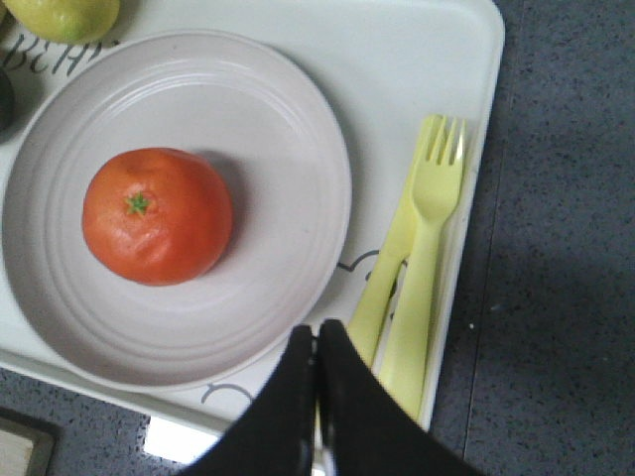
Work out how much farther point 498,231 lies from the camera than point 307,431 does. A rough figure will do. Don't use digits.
Eighteen centimetres
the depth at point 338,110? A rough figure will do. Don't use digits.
Twenty-eight centimetres
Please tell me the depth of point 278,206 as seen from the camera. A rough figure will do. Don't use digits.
Twenty-seven centimetres
